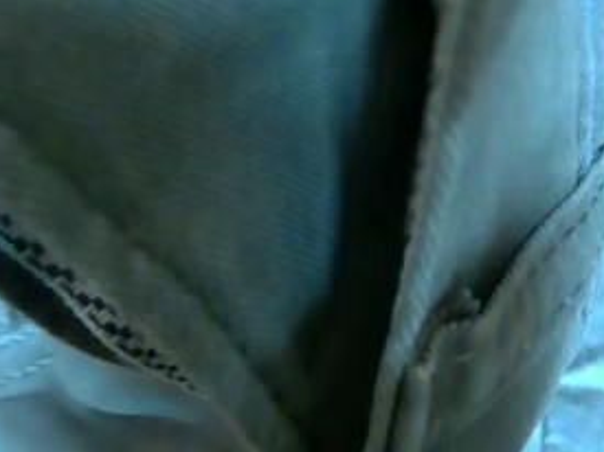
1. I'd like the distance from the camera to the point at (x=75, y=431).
Estimated at 11 in.
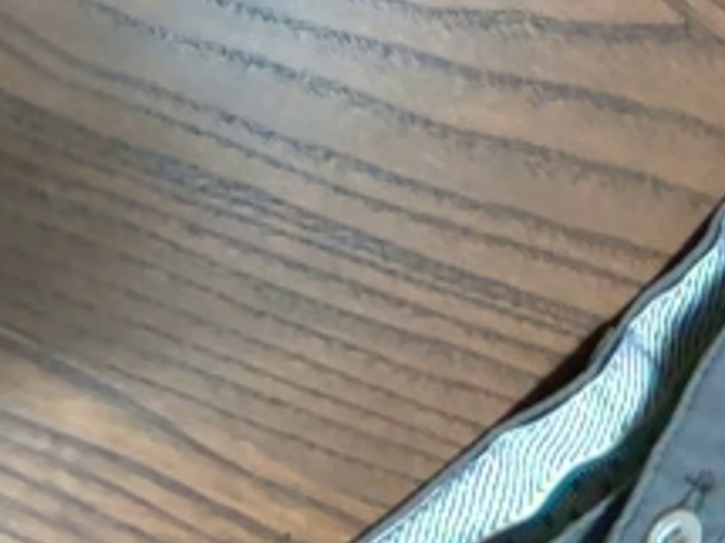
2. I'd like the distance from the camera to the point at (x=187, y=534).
Estimated at 9 in.
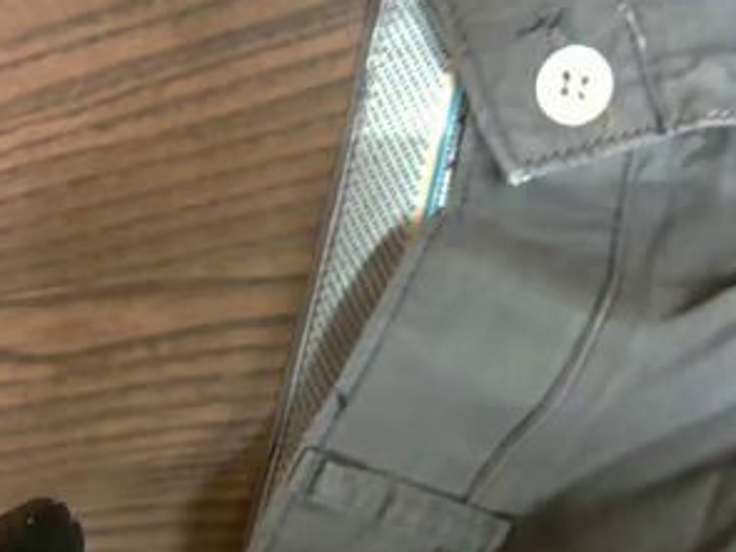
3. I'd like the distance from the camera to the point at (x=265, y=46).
Estimated at 7 in.
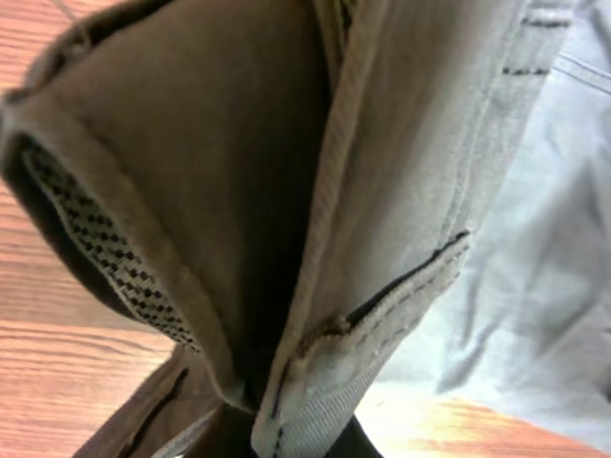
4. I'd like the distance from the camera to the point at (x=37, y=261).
Estimated at 10 in.
